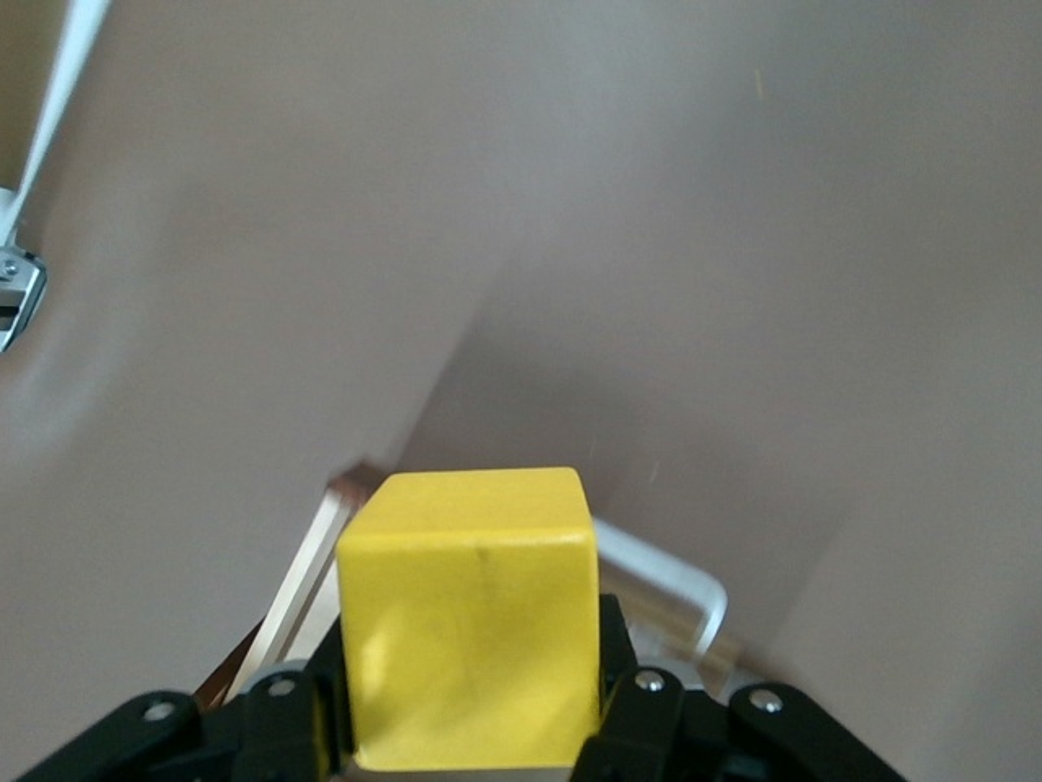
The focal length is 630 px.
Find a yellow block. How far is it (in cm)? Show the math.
Position in the image: (468, 569)
Edge pixels: (343, 625), (597, 615)
Apparent span = √((597 - 343)² + (625 - 615)²) = 254 px
Actual span ≈ 4.8 cm
Depth = focal length × actual span / apparent span = 630 × 4.8 / 254 = 11.9 cm
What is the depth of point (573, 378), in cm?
51.9
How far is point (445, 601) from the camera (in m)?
0.116
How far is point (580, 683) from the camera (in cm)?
11.8
